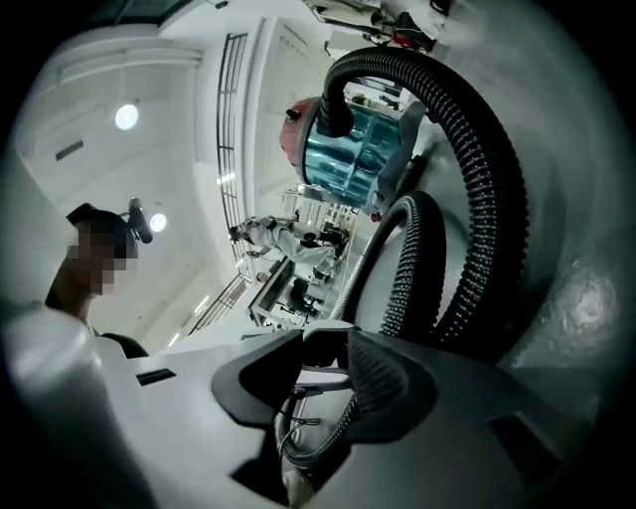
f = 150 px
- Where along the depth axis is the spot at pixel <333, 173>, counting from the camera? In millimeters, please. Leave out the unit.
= 395
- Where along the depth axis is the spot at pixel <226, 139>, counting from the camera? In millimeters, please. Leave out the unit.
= 2618
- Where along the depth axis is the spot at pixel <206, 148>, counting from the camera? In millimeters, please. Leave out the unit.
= 2938
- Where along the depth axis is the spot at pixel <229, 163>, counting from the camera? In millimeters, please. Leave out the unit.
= 3030
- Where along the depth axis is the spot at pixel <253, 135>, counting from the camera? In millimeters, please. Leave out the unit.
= 2278
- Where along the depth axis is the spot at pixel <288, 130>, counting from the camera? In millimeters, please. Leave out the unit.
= 345
